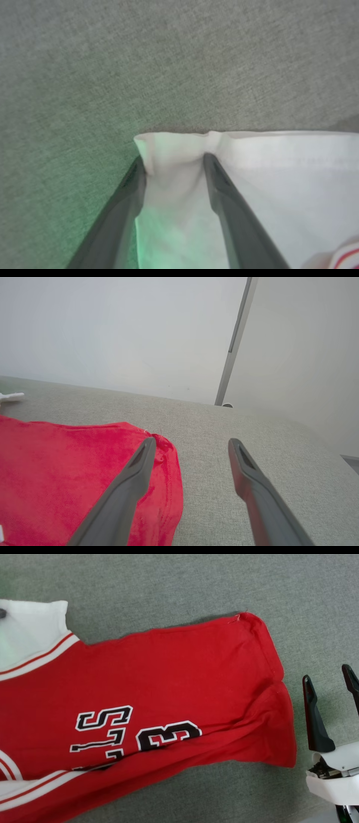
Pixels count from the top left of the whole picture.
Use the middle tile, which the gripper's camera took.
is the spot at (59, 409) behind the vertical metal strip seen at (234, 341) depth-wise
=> No.
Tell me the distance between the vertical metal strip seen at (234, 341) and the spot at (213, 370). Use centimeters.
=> Somewhere around 10.9 cm.
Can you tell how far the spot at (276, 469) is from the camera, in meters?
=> The depth is 0.253 m.
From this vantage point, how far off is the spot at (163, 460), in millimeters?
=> 219 mm.
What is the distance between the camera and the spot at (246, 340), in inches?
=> Estimated at 23.1 in.
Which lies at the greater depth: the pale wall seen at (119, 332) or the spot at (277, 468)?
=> That would be the pale wall seen at (119, 332).
